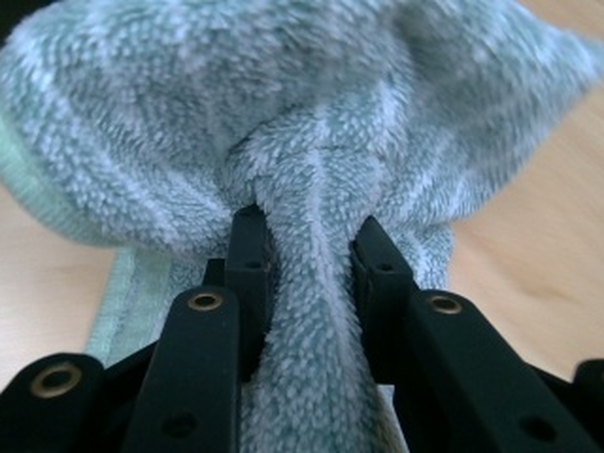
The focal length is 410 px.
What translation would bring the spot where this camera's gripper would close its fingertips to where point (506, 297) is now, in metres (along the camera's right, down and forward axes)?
(0.070, 0.015, 0.032)

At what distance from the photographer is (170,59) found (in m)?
0.078

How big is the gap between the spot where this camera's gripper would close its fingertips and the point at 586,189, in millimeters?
130

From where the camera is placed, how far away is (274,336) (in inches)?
3.13

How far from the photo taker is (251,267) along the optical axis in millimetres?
79

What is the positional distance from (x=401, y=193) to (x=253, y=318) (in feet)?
0.167

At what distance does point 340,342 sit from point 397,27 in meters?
0.065

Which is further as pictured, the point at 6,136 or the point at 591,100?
the point at 591,100

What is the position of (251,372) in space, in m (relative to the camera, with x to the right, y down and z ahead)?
(-0.010, 0.028, 0.077)

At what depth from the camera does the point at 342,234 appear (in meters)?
0.091

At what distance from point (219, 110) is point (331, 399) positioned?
0.208 ft

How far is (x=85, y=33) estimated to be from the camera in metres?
0.073

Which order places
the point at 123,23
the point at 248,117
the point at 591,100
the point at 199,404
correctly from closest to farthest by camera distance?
the point at 199,404, the point at 123,23, the point at 248,117, the point at 591,100

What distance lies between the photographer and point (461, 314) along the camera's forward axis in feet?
0.237

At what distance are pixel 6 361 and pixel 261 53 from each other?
98mm

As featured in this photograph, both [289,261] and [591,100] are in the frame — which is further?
[591,100]

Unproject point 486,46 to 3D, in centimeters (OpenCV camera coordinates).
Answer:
(3.8, -3.8, 8.9)

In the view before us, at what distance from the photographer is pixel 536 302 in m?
0.147

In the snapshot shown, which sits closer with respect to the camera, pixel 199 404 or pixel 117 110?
pixel 199 404

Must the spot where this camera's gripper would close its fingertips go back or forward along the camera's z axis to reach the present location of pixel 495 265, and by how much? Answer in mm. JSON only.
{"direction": "forward", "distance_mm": 35}

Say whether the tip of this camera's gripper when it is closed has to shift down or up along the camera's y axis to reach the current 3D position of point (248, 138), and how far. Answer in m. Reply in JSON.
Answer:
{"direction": "up", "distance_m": 0.030}

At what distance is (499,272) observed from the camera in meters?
0.147

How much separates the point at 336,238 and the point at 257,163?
0.086ft

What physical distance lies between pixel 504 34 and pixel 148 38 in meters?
0.072

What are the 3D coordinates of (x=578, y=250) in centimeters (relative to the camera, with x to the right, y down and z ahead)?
(10.2, 0.9, 16.0)

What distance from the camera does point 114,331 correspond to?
0.305 ft

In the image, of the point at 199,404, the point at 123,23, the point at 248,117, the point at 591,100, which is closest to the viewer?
the point at 199,404
